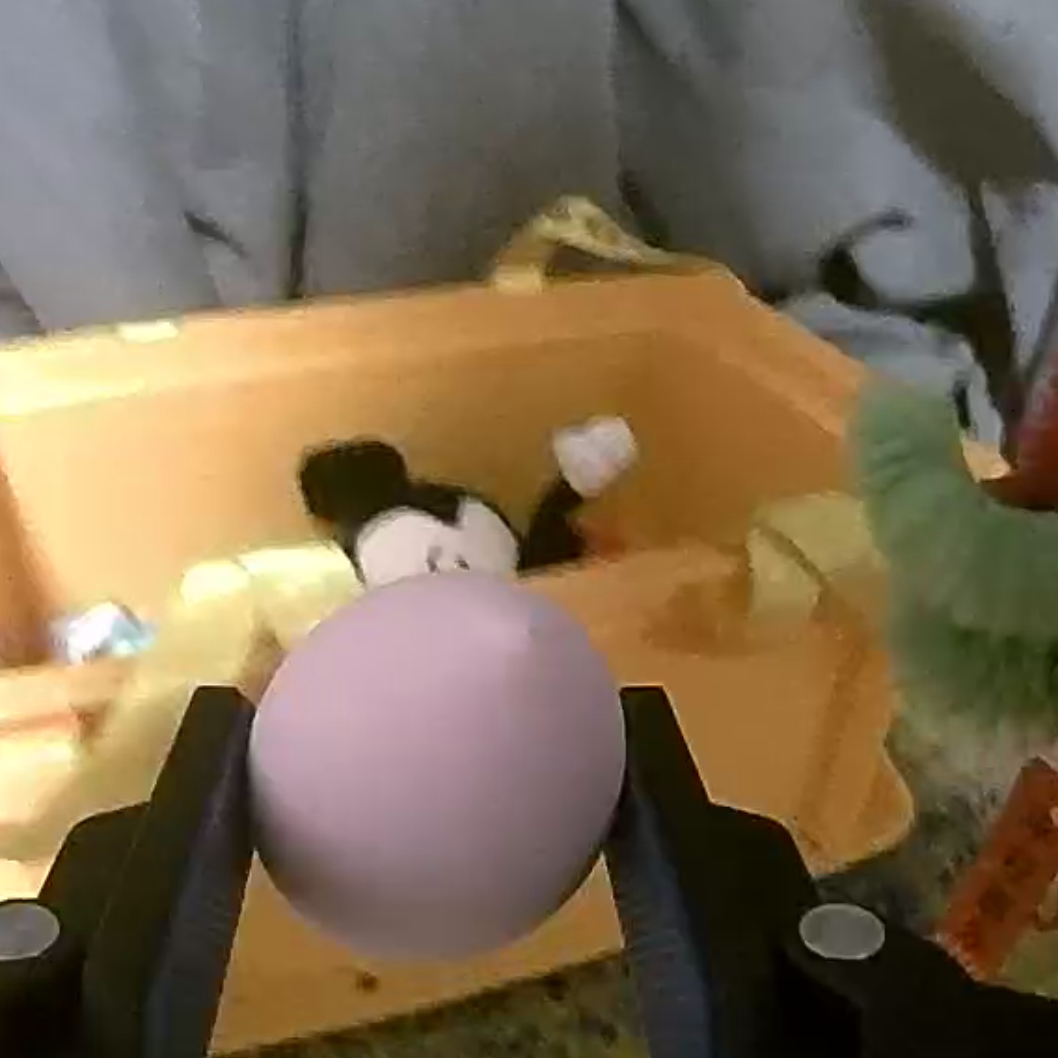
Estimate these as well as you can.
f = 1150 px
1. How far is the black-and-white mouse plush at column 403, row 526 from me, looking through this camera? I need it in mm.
366 mm
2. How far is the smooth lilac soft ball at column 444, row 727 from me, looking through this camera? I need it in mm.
99 mm
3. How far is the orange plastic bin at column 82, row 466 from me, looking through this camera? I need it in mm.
373 mm
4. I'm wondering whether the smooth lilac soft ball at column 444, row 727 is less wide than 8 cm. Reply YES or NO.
YES
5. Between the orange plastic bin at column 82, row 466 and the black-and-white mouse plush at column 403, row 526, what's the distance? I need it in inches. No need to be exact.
4 in
